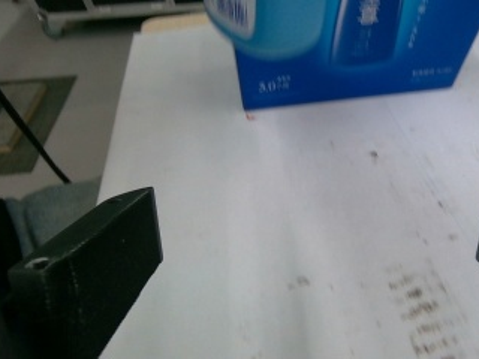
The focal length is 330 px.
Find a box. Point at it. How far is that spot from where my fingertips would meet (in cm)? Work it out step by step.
Where the fingertips would meet: at (314, 198), depth ≈ 11.2 cm
Box: at (325, 50), depth ≈ 31.5 cm
Forward = object depth - fingertip depth = 31.5 - 11.2 = 20.3 cm
Right of the fingertips ≈ 2.7 cm
Down from the fingertips ≈ -13.2 cm
Distance = sqrt(forward^2 + right^2 + down^2) = sqrt(20.3^2 + 2.7^2 + (-13.2)^2) = 24.4 cm
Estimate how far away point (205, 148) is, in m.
0.324
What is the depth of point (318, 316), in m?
0.223
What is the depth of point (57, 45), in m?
1.839
